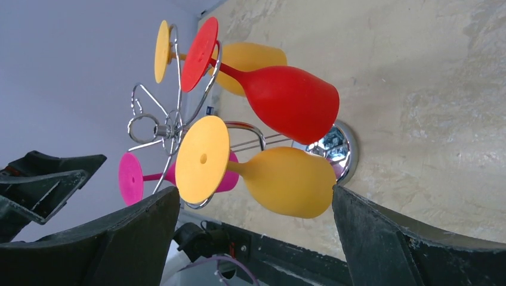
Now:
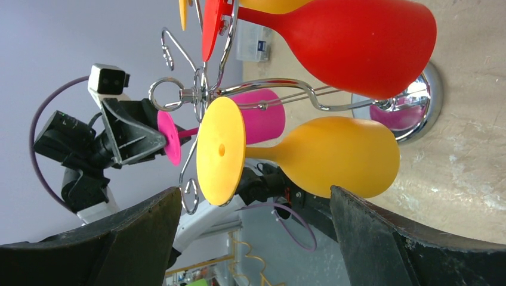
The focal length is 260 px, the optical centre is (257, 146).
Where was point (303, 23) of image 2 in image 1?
[259, 79]
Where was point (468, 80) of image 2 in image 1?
[370, 136]
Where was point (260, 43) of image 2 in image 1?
[209, 108]
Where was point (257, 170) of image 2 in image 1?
[201, 227]
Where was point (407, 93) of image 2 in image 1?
[333, 146]
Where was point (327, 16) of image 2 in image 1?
[275, 76]
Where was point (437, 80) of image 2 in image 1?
[352, 136]
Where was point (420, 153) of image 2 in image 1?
hidden
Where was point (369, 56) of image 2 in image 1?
[304, 105]
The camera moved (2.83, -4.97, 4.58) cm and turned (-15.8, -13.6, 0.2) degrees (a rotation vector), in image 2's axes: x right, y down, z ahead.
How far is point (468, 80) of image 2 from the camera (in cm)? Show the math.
Match in image 1: (370, 136)
Lens distortion: small
With the camera's turn undone = (370, 136) rotated by (15.8, 13.6, -0.2) degrees = (463, 53)
Disparity in y = 53 - 80 = -27 px
Pixels from centre = 53 - 146 = -93 px
Depth = (focal length * move down - pixels from centre * move ahead) / disparity = (260 * (-4.97) - (-93) * 4.58) / (-27) = (-1292.2 - (-425.94)) / (-27) = -866.26 / (-27) = 32.1 cm
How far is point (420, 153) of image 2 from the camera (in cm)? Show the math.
Match in image 1: hidden, so can't triangulate
Depth: about 38.7 cm
